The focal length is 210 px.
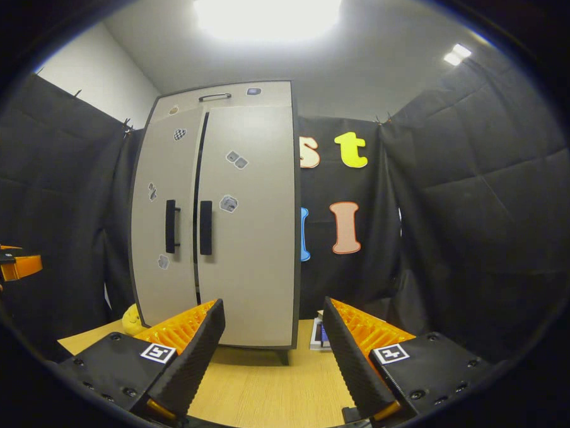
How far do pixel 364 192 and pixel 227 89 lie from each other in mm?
872

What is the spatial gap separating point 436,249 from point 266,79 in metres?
1.01

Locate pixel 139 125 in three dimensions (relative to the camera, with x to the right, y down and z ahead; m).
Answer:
(-1.077, -0.770, 1.075)

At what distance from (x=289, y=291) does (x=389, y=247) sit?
0.78m

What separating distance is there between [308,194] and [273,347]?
31.29 inches

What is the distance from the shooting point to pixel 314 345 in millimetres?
551

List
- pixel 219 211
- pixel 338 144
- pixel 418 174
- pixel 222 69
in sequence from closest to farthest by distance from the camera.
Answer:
1. pixel 219 211
2. pixel 418 174
3. pixel 338 144
4. pixel 222 69

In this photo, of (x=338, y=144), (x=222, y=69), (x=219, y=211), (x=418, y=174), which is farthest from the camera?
(x=222, y=69)

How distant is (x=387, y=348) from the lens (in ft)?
0.20

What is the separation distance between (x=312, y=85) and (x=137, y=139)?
1265 mm

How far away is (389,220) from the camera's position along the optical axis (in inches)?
39.04

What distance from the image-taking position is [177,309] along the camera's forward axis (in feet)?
1.39

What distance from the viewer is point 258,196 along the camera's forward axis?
0.45m

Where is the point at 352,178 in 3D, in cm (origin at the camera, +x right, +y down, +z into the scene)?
(37.4, -21.9, 105.2)

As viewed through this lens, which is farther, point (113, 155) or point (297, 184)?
point (113, 155)

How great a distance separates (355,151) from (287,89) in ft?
2.24

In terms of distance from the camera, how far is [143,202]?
460 millimetres

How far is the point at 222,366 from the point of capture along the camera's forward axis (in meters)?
0.41

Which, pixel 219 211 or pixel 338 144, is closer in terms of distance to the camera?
pixel 219 211

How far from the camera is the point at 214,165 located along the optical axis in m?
0.44

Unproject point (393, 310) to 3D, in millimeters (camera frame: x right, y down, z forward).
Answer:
(605, 593, 875)

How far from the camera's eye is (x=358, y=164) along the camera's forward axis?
1070 millimetres

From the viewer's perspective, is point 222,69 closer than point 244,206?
No
